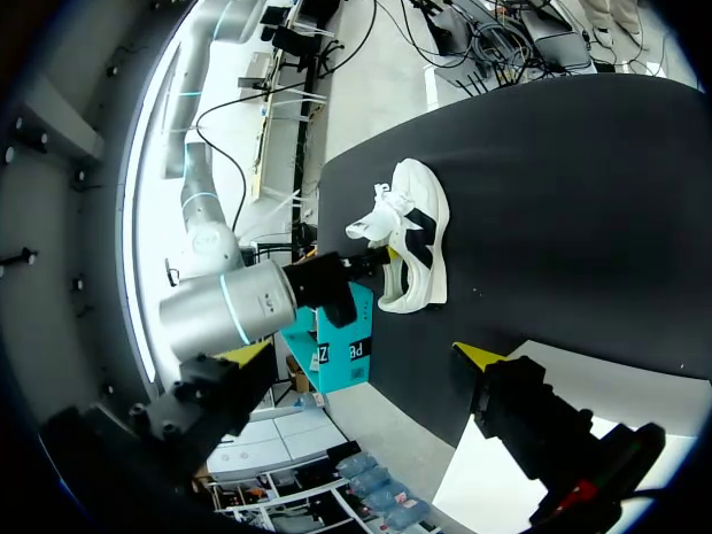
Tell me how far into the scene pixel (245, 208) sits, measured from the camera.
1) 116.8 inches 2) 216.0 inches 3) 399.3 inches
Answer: 1
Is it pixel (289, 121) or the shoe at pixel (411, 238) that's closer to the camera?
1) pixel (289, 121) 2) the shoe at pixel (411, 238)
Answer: 2
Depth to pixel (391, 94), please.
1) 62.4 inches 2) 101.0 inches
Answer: 1
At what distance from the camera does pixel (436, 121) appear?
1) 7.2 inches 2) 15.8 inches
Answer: 2
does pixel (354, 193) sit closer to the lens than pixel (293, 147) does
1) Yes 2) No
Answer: 1
